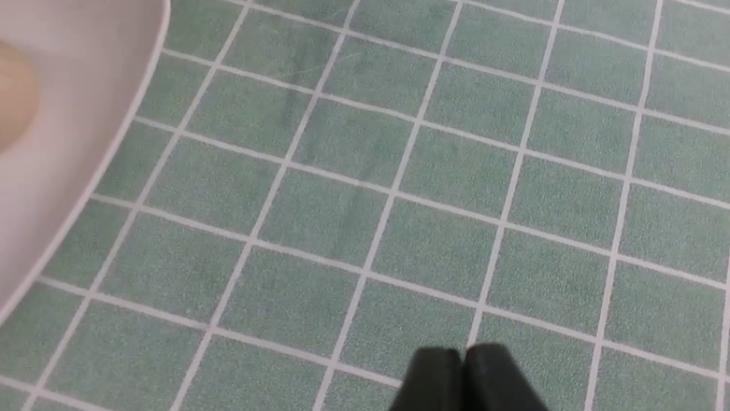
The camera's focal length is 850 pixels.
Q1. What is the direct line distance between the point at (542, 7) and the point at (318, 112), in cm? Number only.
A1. 13.2

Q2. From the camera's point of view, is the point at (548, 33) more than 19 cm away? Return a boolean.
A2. True

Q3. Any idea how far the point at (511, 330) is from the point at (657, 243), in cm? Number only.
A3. 7.8

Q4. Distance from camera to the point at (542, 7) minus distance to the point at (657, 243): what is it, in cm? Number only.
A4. 6.9

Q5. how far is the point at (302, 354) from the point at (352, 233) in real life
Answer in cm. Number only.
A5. 5.6

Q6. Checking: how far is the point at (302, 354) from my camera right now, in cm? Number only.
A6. 32.6

